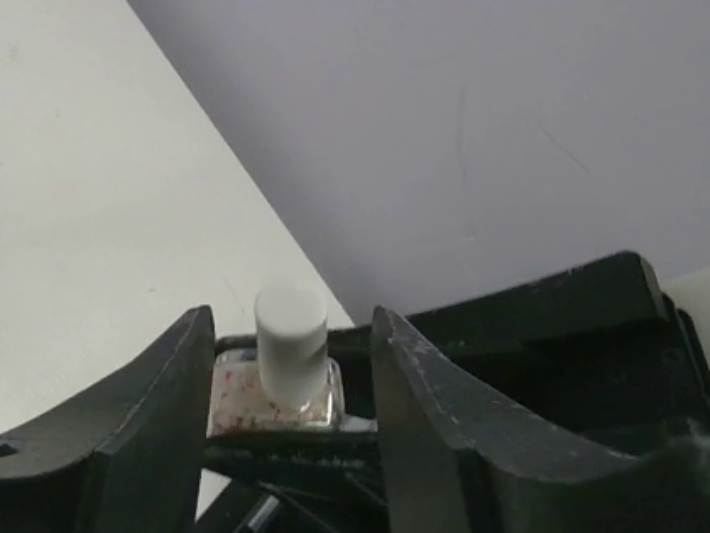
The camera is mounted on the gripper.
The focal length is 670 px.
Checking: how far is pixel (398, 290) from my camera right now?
83 cm

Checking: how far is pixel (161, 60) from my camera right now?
76 cm

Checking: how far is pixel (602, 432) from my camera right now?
18 cm

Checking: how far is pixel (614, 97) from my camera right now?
64 cm

